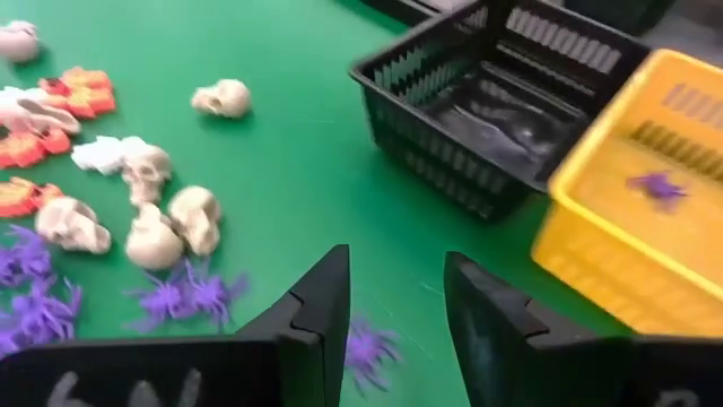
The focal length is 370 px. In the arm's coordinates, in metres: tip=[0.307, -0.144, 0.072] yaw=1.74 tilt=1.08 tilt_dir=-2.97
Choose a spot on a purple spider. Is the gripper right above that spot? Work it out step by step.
Purple spider: pixel (367, 351)
Where the gripper would land: (389, 345)
Error right in the picture ≈ -0.010 m
Error up in the picture ≈ -0.002 m
Picture right, in the arm's axes = (cos(yaw), sin(yaw)) = (cos(1.74), sin(1.74)) = (-0.168, 0.986)
Picture up, in the arm's axes = (-sin(yaw), cos(yaw)) = (-0.986, -0.168)
Move = error right × picture right + error up × picture up = -0.010 × (-0.168, 0.986) + (-0.002) × (-0.986, -0.168) = (0.004, -0.010) m
New position = tip + move = (0.307, -0.144) + (0.004, -0.010) = (0.311, -0.154) m
Length of the move = √(0.004² + (-0.010)²) = 0.011 m
Lined up (within 0.02 m)? 0.011 < 0.02, so yes
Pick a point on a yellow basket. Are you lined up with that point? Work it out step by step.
Yellow basket: pixel (649, 204)
Where the gripper would land: (389, 345)
Error right in the picture ≈ 0.147 m
Error up in the picture ≈ 0.075 m
Picture right, in the arm's axes = (cos(yaw), sin(yaw)) = (cos(1.74), sin(1.74)) = (-0.168, 0.986)
Picture up, in the arm's axes = (-sin(yaw), cos(yaw)) = (-0.986, -0.168)
Move = error right × picture right + error up × picture up = 0.147 × (-0.168, 0.986) + 0.075 × (-0.986, -0.168) = (-0.099, 0.132) m
New position = tip + move = (0.307, -0.144) + (-0.099, 0.132) = (0.208, -0.012) m
Length of the move = √((-0.099)² + 0.132²) = 0.165 m
Lined up (within 0.02 m)? 0.165 ≥ 0.02, so no
